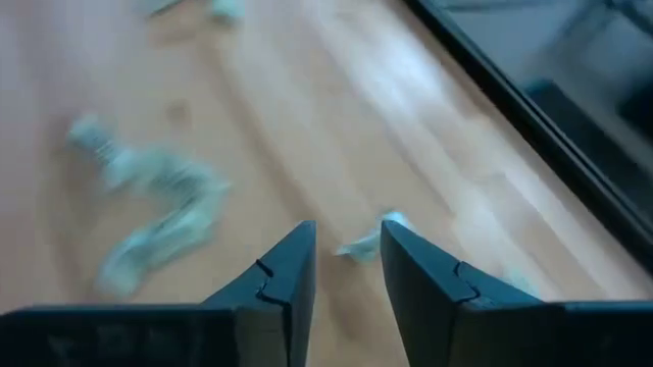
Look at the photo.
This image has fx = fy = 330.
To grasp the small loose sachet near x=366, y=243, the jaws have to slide right.
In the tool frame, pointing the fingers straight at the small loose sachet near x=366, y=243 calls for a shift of 0.015 m to the right and 0.054 m down.
